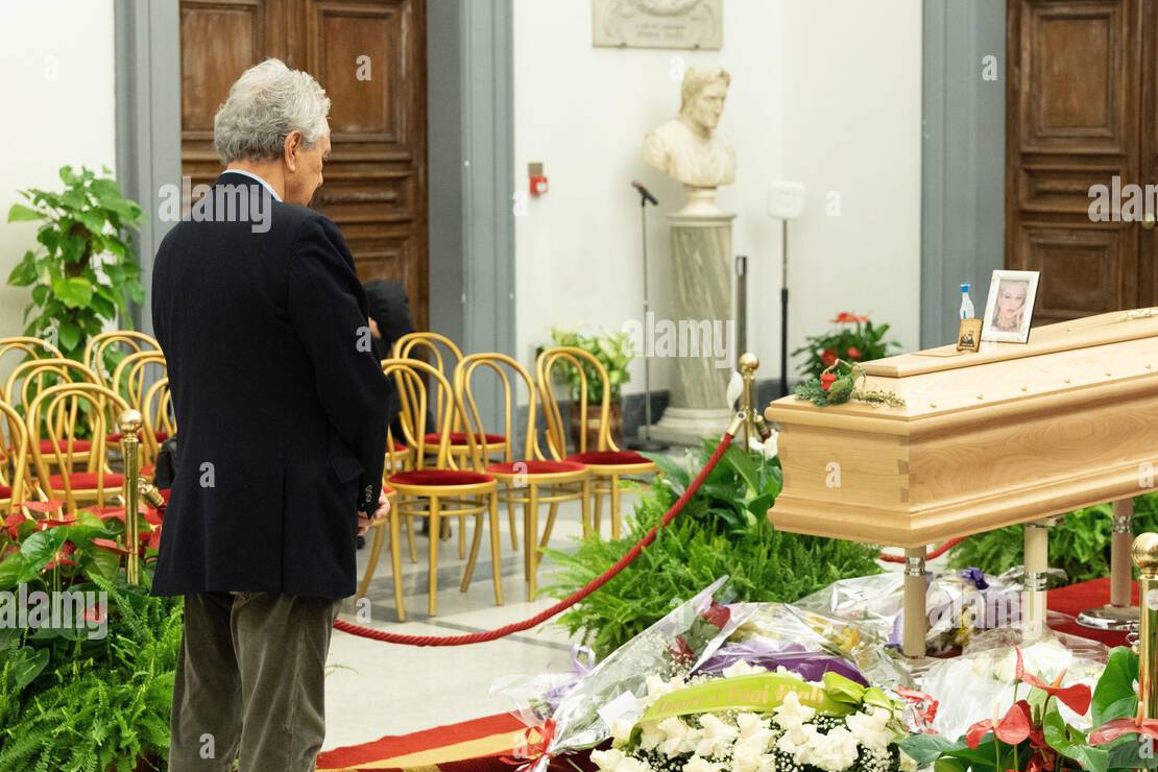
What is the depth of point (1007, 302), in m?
5.219
